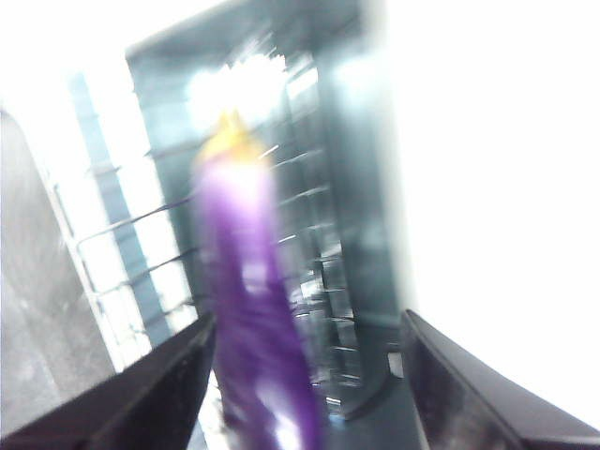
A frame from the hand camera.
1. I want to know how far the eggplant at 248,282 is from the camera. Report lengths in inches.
The depth is 7.0 in.
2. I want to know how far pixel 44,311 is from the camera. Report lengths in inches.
The depth is 8.5 in.
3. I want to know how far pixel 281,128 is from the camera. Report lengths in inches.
The depth is 10.7 in.
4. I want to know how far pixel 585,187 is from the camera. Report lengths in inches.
The depth is 7.0 in.
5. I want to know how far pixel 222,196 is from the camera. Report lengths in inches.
The depth is 6.9 in.
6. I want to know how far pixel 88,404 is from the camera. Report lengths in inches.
The depth is 3.0 in.
